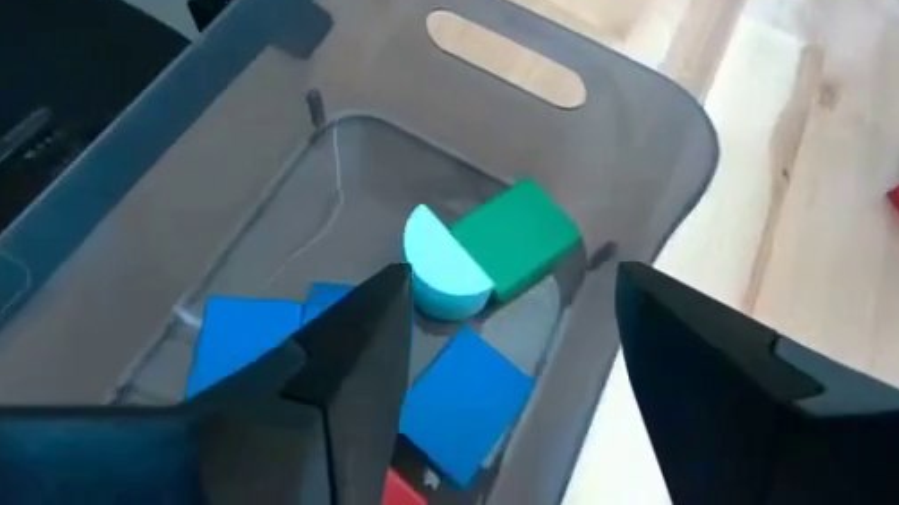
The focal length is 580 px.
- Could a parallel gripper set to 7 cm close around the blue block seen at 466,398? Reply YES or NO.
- YES.
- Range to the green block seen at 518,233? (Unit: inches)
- The camera is separated from the green block seen at 518,233 by 7.9 in.
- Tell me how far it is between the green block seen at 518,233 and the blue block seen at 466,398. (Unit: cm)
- The green block seen at 518,233 and the blue block seen at 466,398 sit about 5.7 cm from each other.
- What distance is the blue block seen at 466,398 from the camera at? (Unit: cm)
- Relative to the camera, the blue block seen at 466,398 sits at a depth of 17.1 cm.
